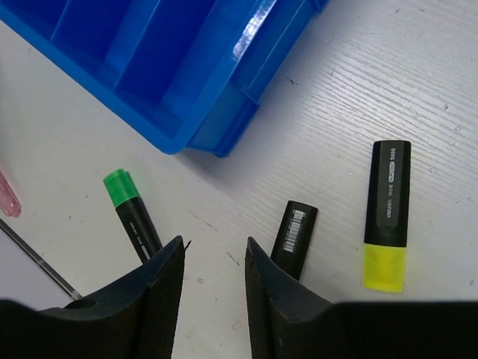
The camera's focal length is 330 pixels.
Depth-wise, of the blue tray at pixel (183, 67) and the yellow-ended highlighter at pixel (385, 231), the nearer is the yellow-ended highlighter.
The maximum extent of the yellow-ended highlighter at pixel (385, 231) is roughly 10 cm.
